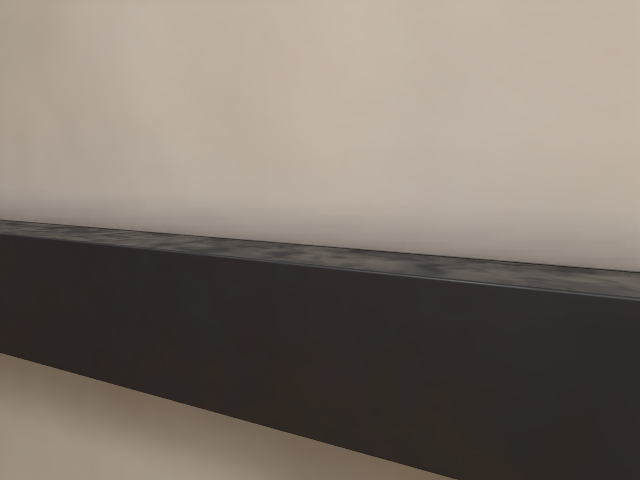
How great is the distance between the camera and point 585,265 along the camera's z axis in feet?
0.93

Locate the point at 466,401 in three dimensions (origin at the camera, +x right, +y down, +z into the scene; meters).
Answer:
(0.091, 0.100, 0.235)

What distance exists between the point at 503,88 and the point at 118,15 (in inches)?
15.95

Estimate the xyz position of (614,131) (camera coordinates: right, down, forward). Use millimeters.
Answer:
(208, -77, 268)

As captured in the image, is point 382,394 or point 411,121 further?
point 411,121

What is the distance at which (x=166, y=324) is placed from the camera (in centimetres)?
31.7

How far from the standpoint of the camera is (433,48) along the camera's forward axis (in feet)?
1.00

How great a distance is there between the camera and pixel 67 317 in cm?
36.0

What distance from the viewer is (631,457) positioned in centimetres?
20.6

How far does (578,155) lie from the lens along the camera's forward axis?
0.910ft

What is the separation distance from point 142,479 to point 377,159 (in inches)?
20.06

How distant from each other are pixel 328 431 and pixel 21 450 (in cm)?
60.1

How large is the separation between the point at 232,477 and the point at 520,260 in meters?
0.40

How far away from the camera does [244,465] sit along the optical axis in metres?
0.44

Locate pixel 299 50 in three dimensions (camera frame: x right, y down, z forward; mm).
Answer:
(-19, -173, 346)

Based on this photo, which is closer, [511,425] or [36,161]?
[511,425]

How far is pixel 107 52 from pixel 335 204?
12.62 inches

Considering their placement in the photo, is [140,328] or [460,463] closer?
[460,463]

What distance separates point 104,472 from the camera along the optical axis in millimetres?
527

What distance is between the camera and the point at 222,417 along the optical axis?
1.456 feet

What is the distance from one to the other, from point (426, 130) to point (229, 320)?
0.22 m

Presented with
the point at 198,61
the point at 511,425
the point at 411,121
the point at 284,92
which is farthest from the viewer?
the point at 198,61

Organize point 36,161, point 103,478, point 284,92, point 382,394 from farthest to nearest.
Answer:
point 103,478 → point 36,161 → point 284,92 → point 382,394
